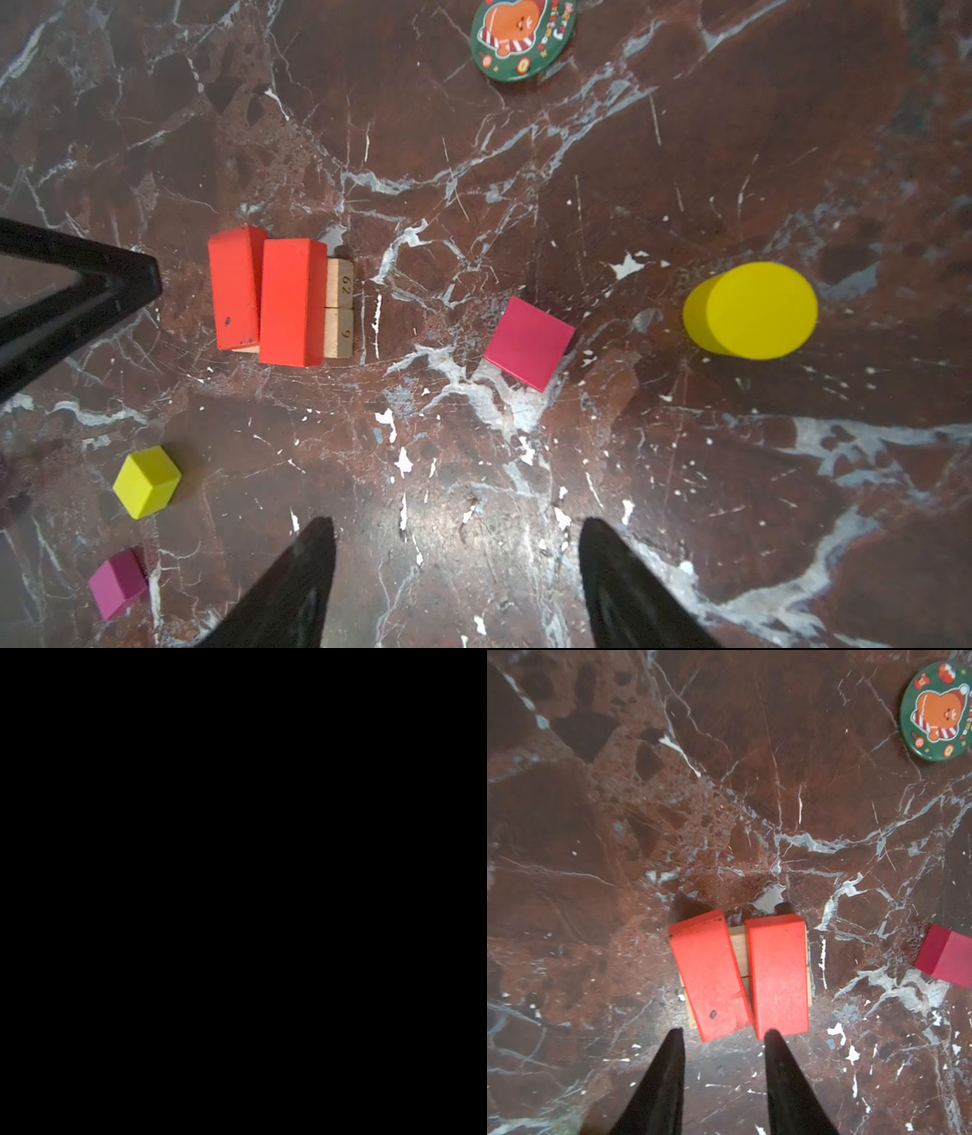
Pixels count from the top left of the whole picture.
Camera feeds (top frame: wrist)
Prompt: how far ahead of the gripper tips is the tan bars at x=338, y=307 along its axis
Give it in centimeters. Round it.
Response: 12 centimeters.

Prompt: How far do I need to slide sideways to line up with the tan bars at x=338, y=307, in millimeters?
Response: Left 59 millimeters.

